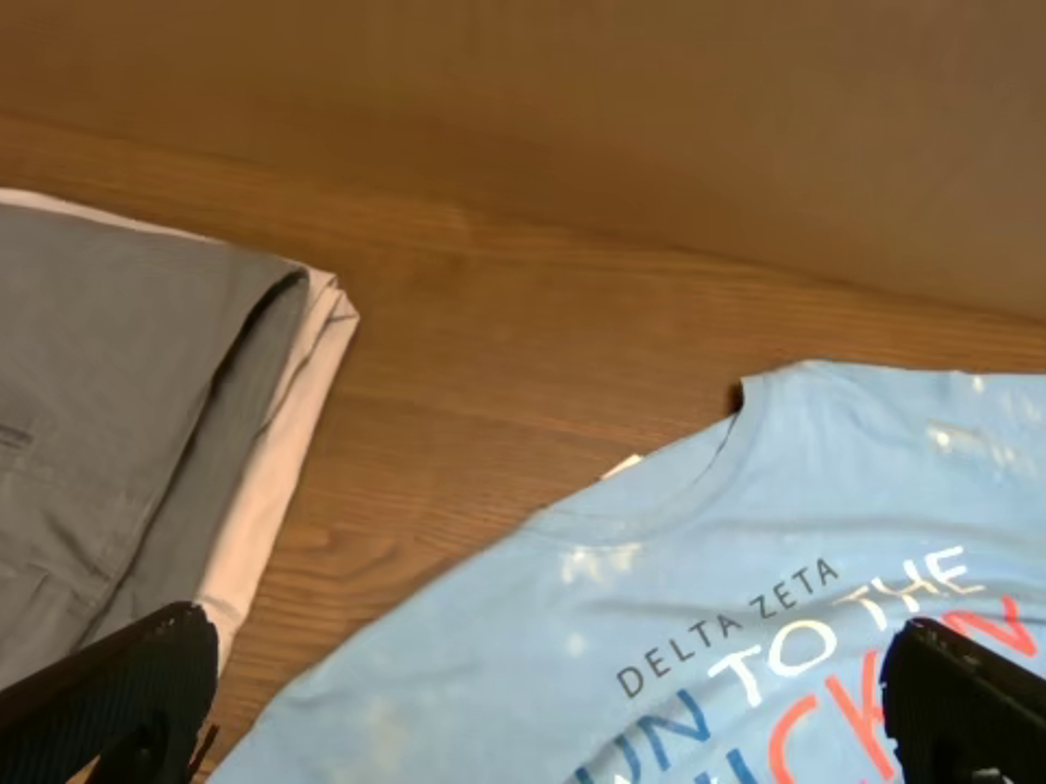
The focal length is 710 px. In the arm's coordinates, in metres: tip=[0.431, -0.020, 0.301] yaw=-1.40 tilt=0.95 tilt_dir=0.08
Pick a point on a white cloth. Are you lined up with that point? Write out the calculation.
White cloth: at (264, 491)
Going straight down, the gripper lands at: (477, 736)
Offset right in the picture ~ -0.127 m
Offset up in the picture ~ 0.122 m
Picture right, in the arm's axes = (cos(yaw), sin(yaw)) = (cos(-1.40), sin(-1.40)) = (0.170, -0.985)
Picture up, in the arm's axes = (-sin(yaw), cos(yaw)) = (0.985, 0.170)
Move = offset right * picture right + offset up * picture up = -0.127 * (0.170, -0.985) + 0.122 * (0.985, 0.170) = (0.099, 0.146) m
Target = tip + move = (0.431, -0.020) + (0.099, 0.146) = (0.530, 0.126) m
Distance to move = sqrt(0.099**2 + 0.146**2) = 0.176 m
Lined up (within 0.02 m)? 0.176 >= 0.02, so no
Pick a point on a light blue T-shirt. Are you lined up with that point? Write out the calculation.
Light blue T-shirt: at (648, 645)
Going straight down, the gripper lands at: (477, 736)
Offset right in the picture ~ 0.092 m
Offset up in the picture ~ 0.047 m
Picture right, in the arm's axes = (cos(yaw), sin(yaw)) = (cos(-1.40), sin(-1.40)) = (0.170, -0.985)
Picture up, in the arm's axes = (-sin(yaw), cos(yaw)) = (0.985, 0.170)
Move = offset right * picture right + offset up * picture up = 0.092 * (0.170, -0.985) + 0.047 * (0.985, 0.170) = (0.062, -0.083) m
Target = tip + move = (0.431, -0.020) + (0.062, -0.083) = (0.493, -0.103) m
Distance to move = sqrt(0.062**2 + (-0.083)**2) = 0.104 m
Lined up (within 0.02 m)? 0.104 >= 0.02, so no
